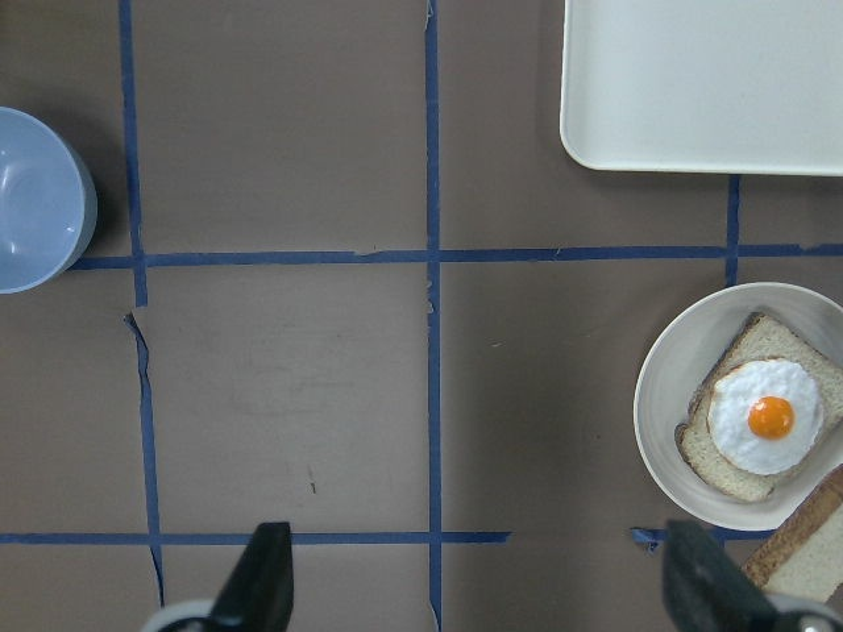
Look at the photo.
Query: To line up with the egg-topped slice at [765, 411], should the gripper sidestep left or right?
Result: right
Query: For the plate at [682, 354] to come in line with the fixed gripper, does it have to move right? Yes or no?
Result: no
